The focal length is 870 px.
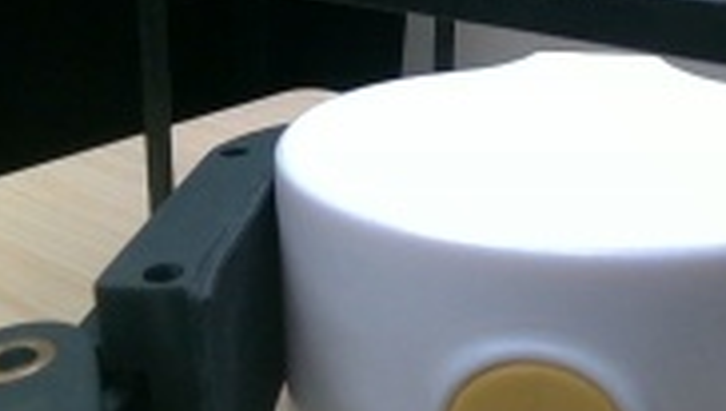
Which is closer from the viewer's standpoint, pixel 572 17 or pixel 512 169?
pixel 512 169

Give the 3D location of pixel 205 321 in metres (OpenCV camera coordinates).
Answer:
(-0.013, 0.010, 0.077)

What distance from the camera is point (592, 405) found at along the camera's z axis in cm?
6.9

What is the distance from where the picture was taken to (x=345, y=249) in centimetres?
7.7

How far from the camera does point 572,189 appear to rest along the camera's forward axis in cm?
7.4

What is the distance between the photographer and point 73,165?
1.935 feet

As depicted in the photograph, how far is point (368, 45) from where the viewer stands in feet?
5.31

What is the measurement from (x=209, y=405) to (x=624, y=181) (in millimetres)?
41

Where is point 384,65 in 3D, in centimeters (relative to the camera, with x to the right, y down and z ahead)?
(4.6, -26.5, 163.8)

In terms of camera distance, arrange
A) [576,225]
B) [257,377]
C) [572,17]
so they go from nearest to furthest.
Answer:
[576,225]
[257,377]
[572,17]

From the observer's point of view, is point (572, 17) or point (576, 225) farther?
point (572, 17)

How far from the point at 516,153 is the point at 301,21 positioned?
1.53 metres

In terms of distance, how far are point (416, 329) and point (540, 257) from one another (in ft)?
0.04

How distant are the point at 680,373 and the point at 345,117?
0.05 m

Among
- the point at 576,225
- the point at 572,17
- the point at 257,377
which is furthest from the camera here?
the point at 572,17

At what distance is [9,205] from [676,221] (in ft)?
1.68

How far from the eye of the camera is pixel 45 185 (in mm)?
560

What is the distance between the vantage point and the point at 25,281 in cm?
44.8

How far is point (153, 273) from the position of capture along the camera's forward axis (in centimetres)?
8.0

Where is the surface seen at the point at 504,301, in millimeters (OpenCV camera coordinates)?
(11, 7, 68)

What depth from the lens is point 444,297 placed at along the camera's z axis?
70 millimetres
